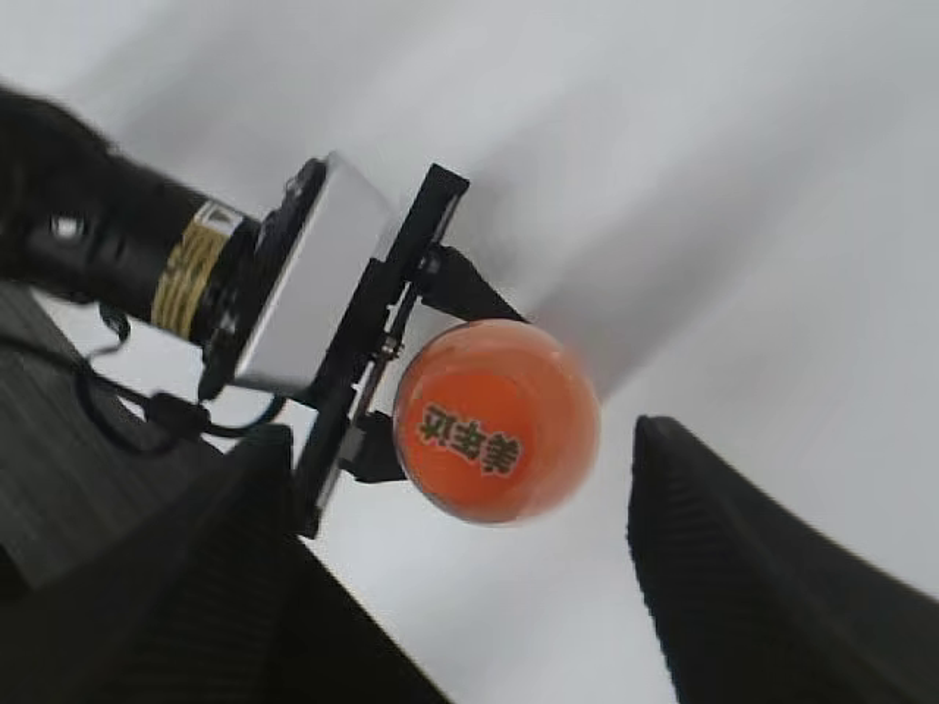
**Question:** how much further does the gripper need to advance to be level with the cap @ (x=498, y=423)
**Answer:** Approximately 2.8 cm.

